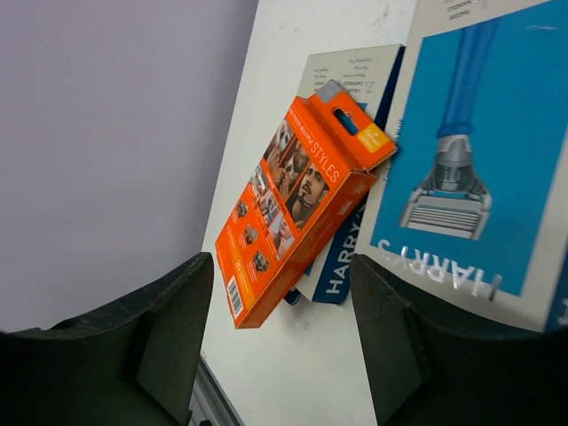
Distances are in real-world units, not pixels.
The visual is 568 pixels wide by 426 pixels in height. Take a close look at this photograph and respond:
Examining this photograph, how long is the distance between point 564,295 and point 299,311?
21.8 cm

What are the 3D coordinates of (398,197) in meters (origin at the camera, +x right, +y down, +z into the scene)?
(0.069, -0.009, 0.209)

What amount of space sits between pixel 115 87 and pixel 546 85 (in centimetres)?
50.2

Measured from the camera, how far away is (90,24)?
0.461 meters

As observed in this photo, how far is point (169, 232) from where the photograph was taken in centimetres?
56.4

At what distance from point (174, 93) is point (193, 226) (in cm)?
21.2

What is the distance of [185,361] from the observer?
11.2 cm

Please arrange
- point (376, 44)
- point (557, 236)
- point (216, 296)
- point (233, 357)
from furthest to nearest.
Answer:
1. point (216, 296)
2. point (233, 357)
3. point (376, 44)
4. point (557, 236)

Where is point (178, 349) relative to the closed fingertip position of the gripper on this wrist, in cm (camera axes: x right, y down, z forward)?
(-2.8, 2.3, -4.5)

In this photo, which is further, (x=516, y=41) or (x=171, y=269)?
(x=171, y=269)

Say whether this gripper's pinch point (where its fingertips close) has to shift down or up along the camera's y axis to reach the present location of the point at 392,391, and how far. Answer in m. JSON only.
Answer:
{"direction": "down", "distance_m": 0.029}

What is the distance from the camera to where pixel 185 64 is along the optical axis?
533 millimetres

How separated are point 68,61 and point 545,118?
1.720 feet

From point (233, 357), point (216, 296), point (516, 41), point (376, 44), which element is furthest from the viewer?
point (216, 296)

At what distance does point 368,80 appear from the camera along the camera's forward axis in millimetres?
245

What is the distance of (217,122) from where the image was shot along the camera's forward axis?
1.878 ft

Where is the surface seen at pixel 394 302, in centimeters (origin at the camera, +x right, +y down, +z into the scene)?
(2.9, 2.3, 9.0)

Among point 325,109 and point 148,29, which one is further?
point 148,29

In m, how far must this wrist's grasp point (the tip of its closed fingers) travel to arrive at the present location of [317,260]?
0.116

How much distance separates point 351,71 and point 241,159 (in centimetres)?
25.2

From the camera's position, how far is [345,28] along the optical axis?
13.24 inches

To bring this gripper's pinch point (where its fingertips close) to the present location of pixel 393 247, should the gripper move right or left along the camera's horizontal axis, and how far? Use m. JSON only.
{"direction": "right", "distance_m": 0.068}

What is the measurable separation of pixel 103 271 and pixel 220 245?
0.913ft

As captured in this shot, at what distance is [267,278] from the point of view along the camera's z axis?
0.875 feet

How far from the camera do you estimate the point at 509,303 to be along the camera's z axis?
0.148 meters

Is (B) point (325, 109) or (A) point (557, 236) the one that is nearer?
(A) point (557, 236)

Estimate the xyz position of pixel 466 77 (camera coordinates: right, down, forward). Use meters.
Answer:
(0.099, -0.072, 0.185)
